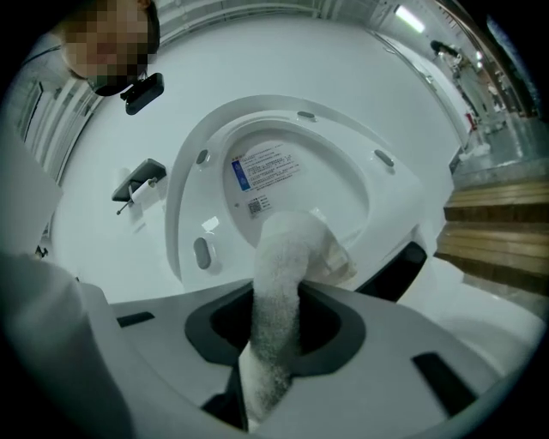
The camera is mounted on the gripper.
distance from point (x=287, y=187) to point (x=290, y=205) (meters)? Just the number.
0.038
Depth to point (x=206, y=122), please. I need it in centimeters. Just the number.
26.6
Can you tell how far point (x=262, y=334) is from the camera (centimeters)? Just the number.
7.3
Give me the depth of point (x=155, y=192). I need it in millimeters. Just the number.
365
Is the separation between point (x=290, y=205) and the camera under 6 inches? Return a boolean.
false
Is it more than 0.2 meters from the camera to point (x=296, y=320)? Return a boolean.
false
